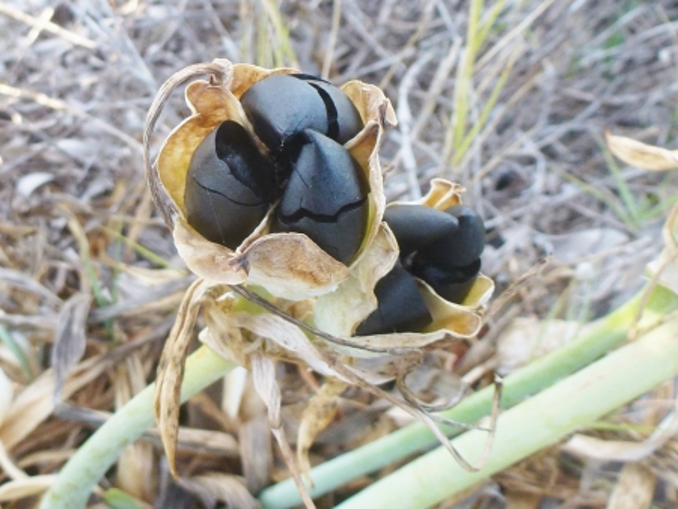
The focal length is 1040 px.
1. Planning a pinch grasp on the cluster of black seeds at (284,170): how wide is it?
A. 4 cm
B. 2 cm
B.
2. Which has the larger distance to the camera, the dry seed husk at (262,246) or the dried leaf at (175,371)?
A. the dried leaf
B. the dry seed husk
A.
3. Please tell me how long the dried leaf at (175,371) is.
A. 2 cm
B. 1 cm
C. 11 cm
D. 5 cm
A.
